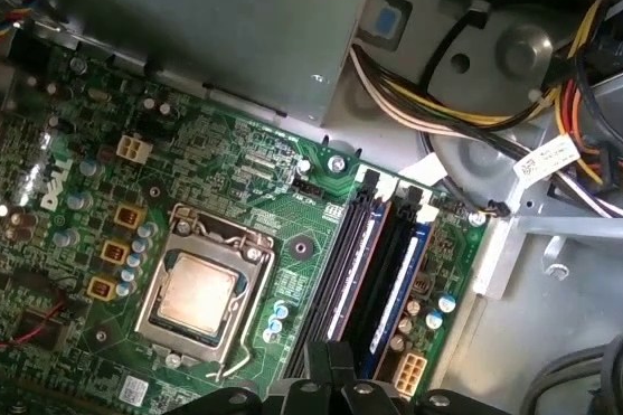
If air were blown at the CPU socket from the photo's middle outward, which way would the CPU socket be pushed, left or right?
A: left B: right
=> A
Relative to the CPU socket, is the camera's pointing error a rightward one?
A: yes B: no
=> A
